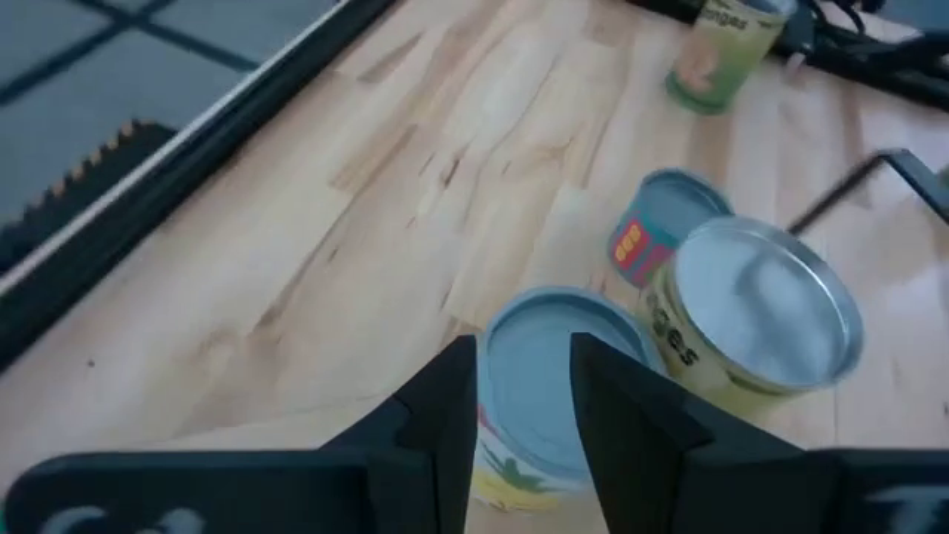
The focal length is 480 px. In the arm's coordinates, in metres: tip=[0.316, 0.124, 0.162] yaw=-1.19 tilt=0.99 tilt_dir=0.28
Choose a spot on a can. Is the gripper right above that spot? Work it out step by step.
Can: pixel (676, 200)
Going straight down, the gripper lands at: (492, 420)
Offset right in the picture ≈ 0.139 m
Offset up in the picture ≈ 0.175 m
Picture right, in the arm's axes = (cos(yaw), sin(yaw)) = (cos(-1.19), sin(-1.19)) = (0.372, -0.928)
Picture up, in the arm's axes = (-sin(yaw), cos(yaw)) = (0.928, 0.372)
Move = offset right × picture right + offset up × picture up = 0.139 × (0.372, -0.928) + 0.175 × (0.928, 0.372) = (0.214, -0.064) m
Goal = tip + move = (0.316, 0.124) + (0.214, -0.064) = (0.530, 0.060) m
Length of the move = √(0.214² + (-0.064)²) = 0.223 m
Lined up (within 0.02 m)? 0.223 ≥ 0.02, so no
